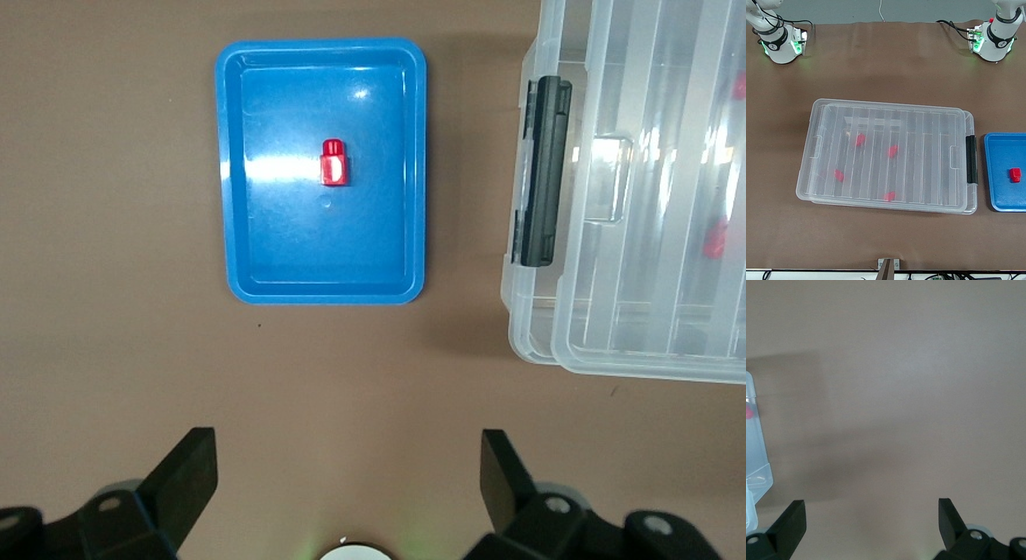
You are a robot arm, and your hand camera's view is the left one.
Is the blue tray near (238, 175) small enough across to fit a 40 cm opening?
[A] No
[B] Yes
[B]
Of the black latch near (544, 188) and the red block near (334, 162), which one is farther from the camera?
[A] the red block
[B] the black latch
[A]
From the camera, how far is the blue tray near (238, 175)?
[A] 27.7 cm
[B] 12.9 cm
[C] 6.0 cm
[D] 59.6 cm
[D]
